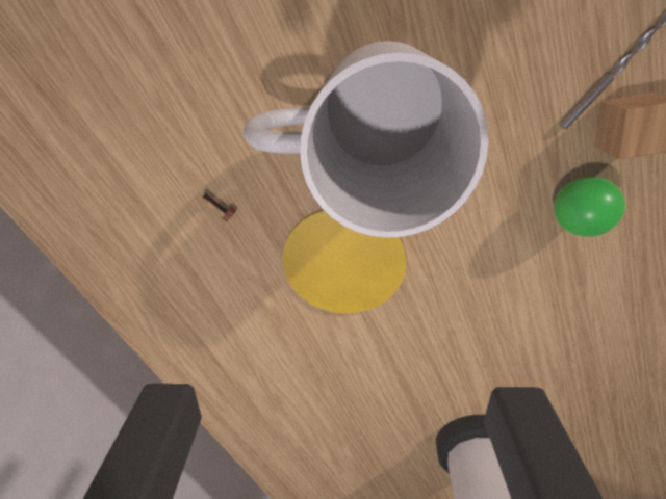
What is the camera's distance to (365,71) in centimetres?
24.3

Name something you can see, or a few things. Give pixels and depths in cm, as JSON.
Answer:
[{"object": "mug", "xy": [385, 140], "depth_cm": 26.3}, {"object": "ball", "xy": [589, 206], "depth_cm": 24.2}, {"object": "cube", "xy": [633, 126], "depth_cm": 22.4}, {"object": "coaster", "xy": [341, 265], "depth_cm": 31.6}, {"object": "bolt", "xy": [216, 205], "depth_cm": 29.3}]

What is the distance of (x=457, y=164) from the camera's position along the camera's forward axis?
0.641ft

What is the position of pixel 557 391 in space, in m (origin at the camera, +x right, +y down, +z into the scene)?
(0.214, 0.136, 0.374)

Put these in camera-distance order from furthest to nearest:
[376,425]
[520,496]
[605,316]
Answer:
1. [376,425]
2. [605,316]
3. [520,496]

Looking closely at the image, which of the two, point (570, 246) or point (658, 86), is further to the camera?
point (570, 246)

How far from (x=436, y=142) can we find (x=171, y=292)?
257mm

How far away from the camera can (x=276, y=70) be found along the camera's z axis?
0.821 feet

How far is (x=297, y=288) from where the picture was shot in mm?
331

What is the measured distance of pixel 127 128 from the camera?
27.7 centimetres

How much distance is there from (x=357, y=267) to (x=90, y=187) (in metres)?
0.218

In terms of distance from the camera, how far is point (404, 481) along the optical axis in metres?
0.469

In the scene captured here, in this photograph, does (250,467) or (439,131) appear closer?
(439,131)

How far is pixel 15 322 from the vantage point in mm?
502

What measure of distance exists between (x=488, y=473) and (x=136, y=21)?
1.472ft

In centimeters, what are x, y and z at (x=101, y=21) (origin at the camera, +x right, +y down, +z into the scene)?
(-14.4, -14.2, 24.4)

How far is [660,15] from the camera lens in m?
0.220

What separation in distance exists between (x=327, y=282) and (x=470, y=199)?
0.130 metres
